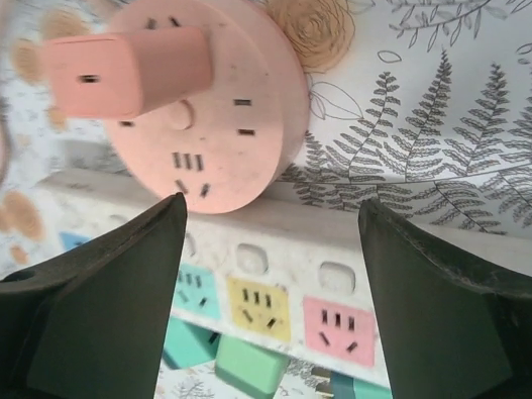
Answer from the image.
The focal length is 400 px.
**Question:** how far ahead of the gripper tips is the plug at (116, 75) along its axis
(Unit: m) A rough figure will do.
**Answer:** 0.02 metres from the fingertips.

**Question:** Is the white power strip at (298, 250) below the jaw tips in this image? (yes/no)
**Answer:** Yes.

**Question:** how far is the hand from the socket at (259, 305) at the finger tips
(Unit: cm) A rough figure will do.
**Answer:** Roughly 8 centimetres.

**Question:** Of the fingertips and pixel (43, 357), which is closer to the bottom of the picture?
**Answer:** Pixel (43, 357) is closer to the bottom edge than the fingertips.

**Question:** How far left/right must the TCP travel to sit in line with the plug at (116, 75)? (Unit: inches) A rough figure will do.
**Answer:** Should be 2 inches left.

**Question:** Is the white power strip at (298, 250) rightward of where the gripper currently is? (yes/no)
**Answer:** Yes

